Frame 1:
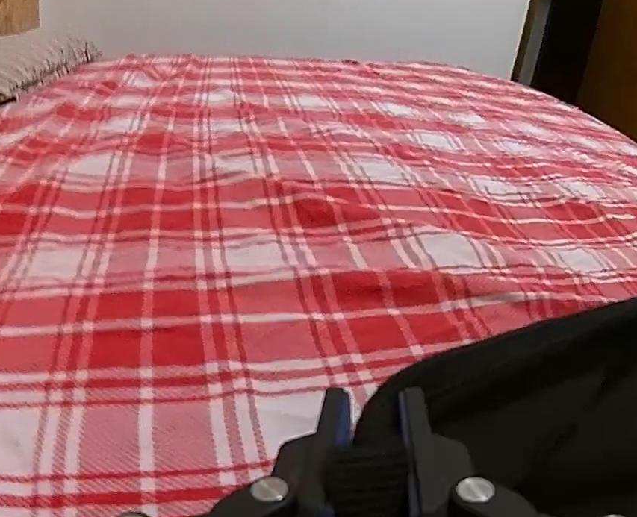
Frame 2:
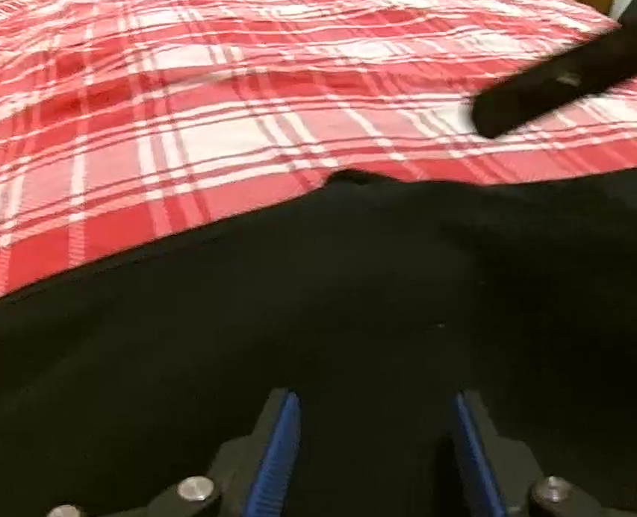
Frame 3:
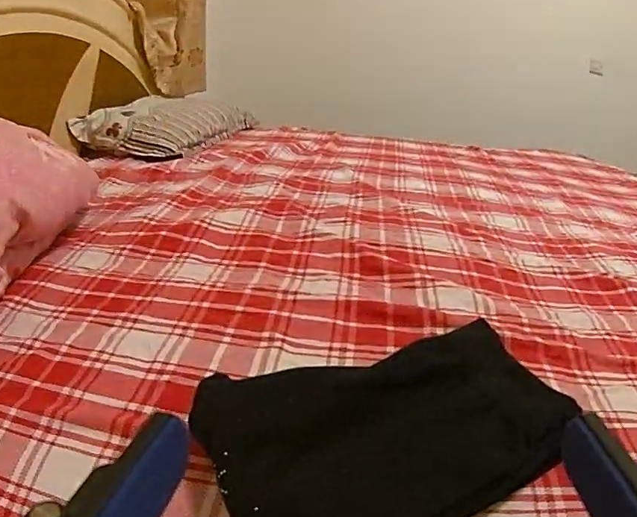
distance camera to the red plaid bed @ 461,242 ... 0.68 m
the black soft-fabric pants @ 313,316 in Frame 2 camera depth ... 0.14 m
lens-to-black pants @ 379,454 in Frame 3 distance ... 0.29 m
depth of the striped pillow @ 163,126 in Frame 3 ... 1.11 m
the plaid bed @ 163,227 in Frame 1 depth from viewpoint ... 0.36 m
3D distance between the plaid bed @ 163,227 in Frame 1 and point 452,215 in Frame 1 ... 0.28 m
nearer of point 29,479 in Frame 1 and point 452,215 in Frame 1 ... point 29,479 in Frame 1
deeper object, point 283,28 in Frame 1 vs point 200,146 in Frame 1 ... point 283,28 in Frame 1
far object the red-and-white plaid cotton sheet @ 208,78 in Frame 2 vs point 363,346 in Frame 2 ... the red-and-white plaid cotton sheet @ 208,78 in Frame 2
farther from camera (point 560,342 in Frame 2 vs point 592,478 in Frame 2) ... point 560,342 in Frame 2
